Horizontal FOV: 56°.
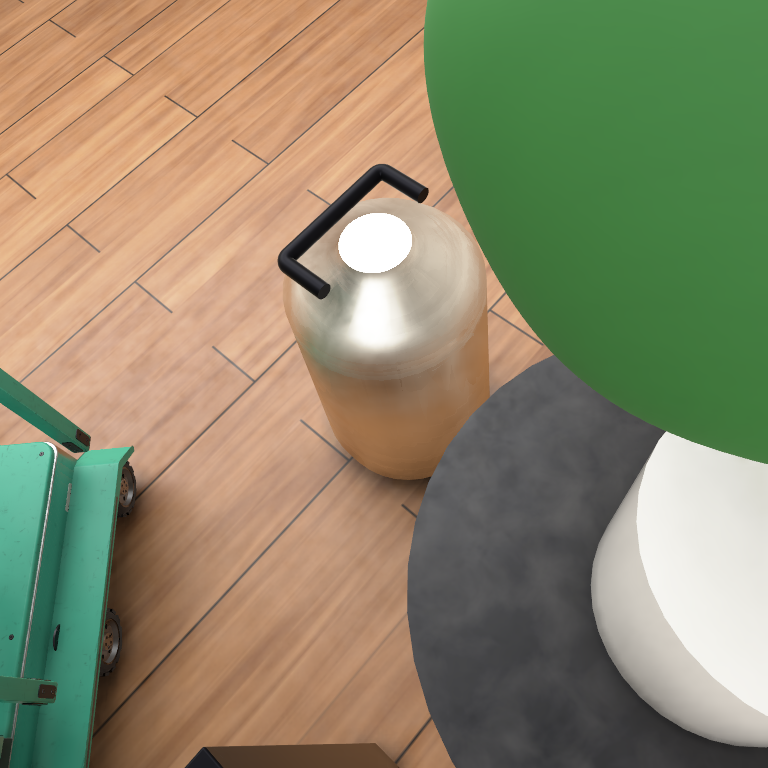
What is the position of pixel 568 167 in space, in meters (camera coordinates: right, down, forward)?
(0.058, -0.069, 0.228)

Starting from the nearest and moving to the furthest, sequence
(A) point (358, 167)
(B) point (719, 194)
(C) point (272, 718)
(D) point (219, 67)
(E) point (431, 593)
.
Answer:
1. (B) point (719, 194)
2. (E) point (431, 593)
3. (C) point (272, 718)
4. (A) point (358, 167)
5. (D) point (219, 67)

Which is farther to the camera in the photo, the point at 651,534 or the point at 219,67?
the point at 219,67

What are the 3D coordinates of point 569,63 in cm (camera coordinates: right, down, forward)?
(5.4, -9.3, 20.8)

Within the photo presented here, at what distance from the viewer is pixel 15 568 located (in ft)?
3.850

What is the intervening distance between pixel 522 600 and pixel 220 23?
1.961 m

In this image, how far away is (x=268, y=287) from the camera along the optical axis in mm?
1636

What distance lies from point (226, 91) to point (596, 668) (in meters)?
1.776

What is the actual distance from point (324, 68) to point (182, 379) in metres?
0.963

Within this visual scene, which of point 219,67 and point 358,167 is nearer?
point 358,167

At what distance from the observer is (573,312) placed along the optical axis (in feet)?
0.917

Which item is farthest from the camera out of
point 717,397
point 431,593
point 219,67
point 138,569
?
point 219,67

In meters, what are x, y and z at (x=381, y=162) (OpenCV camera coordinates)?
(-0.006, -0.543, 1.763)

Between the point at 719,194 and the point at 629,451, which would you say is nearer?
the point at 719,194

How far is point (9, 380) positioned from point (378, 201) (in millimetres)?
595

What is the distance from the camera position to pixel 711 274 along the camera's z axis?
212 millimetres

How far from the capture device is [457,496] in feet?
2.391

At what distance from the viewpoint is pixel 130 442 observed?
1.501m

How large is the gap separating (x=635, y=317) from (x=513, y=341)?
1.266 meters

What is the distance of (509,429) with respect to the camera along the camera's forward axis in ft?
2.475

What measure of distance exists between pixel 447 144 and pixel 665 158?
0.375ft

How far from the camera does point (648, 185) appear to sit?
20.9 centimetres

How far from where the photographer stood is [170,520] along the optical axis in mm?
1414
